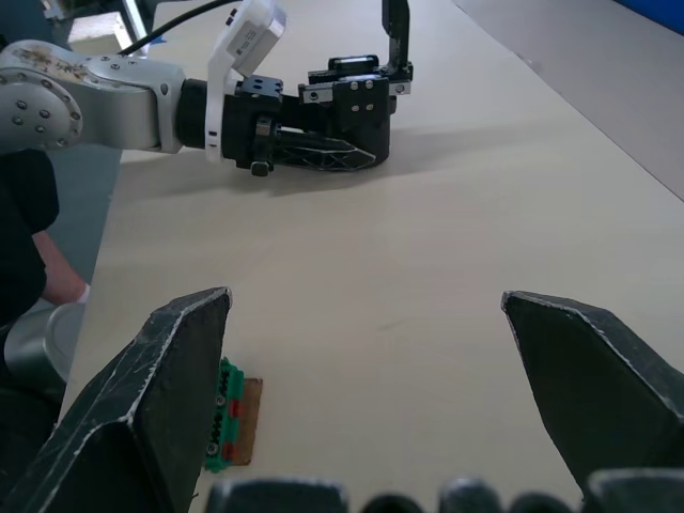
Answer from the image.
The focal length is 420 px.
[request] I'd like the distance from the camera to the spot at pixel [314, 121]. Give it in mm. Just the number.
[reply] 287
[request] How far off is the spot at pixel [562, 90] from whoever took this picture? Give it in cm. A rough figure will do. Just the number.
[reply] 36
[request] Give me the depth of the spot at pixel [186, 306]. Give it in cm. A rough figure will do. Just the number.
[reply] 8
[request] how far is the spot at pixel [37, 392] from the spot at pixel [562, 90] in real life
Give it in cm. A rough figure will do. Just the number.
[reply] 53
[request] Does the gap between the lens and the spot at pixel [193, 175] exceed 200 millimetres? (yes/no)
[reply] Yes
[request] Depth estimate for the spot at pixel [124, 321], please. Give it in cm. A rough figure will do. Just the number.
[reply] 22
